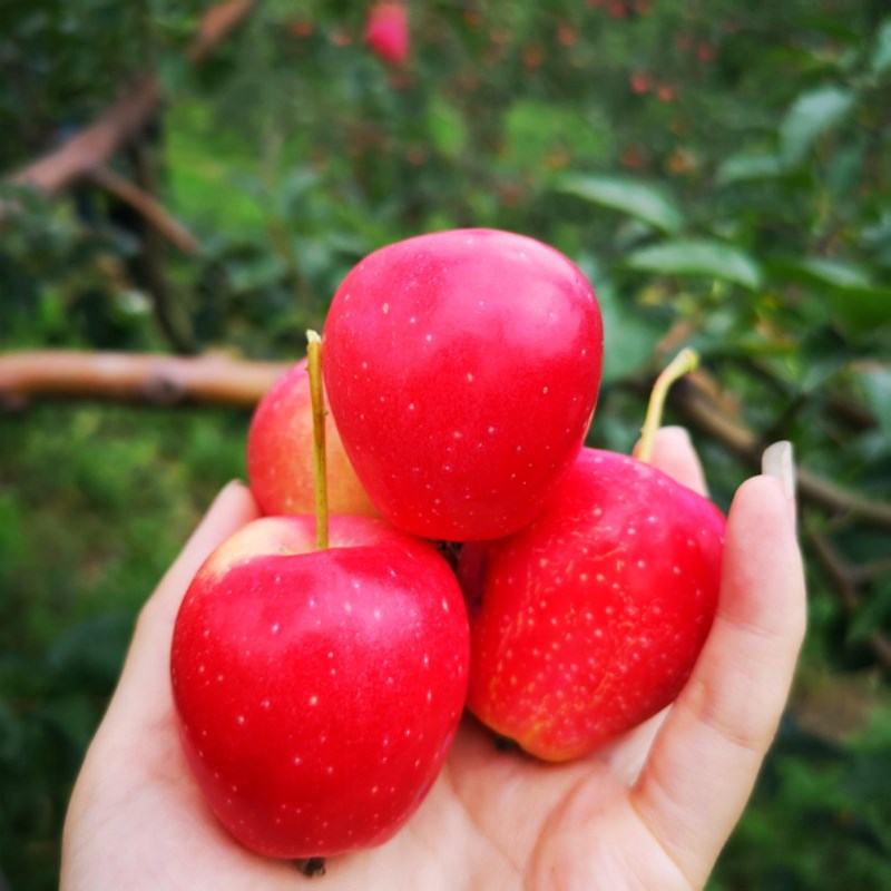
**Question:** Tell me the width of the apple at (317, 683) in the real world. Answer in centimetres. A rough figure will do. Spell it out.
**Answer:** Four centimetres

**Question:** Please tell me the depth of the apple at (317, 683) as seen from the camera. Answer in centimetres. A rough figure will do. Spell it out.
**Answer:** Nineteen centimetres

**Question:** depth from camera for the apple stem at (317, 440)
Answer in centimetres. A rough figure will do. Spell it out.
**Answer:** Twenty centimetres

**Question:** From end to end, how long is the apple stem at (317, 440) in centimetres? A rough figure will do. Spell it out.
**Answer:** Three centimetres

